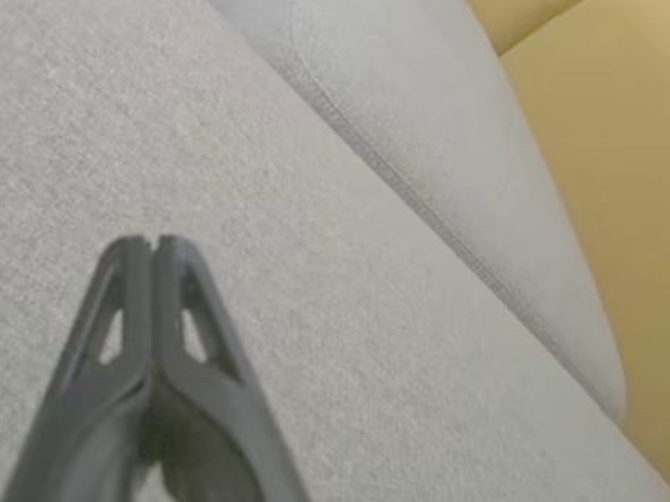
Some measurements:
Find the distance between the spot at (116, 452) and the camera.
About 7.0 centimetres
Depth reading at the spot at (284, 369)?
About 26.3 centimetres
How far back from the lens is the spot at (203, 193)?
About 27.8 centimetres
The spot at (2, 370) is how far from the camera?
About 17.1 centimetres
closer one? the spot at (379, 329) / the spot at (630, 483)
The spot at (379, 329)
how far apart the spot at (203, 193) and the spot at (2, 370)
About 12.1 centimetres
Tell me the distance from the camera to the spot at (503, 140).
About 95.8 centimetres
